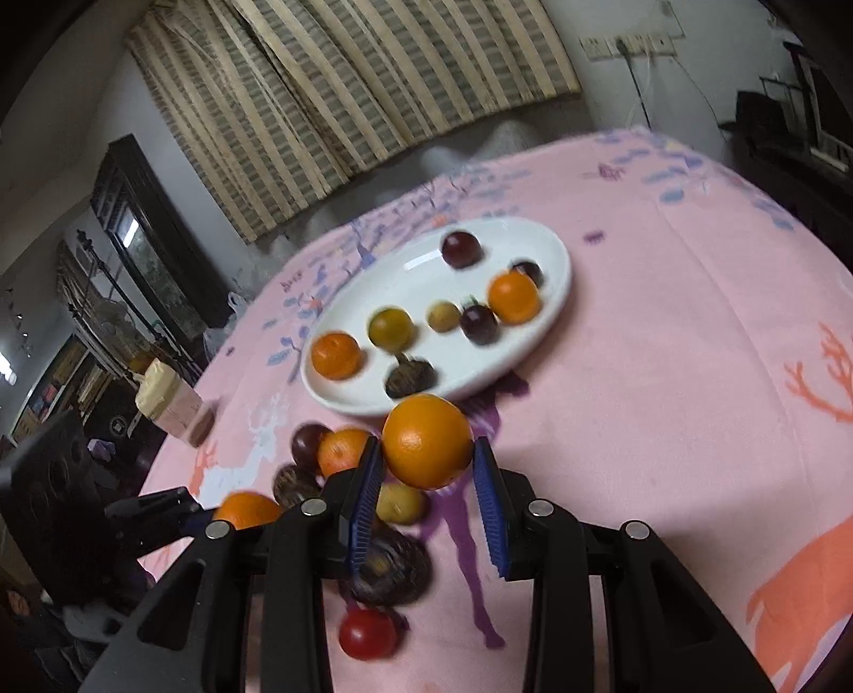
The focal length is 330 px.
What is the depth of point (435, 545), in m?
0.16
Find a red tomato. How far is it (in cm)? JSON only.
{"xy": [368, 635], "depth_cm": 11.2}
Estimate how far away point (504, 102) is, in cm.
66.4
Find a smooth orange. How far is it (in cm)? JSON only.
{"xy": [427, 441], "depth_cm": 11.2}
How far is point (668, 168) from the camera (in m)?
0.27
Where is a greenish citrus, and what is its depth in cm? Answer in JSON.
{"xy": [391, 329], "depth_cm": 26.5}
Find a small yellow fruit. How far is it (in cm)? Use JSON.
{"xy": [444, 316], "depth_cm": 26.1}
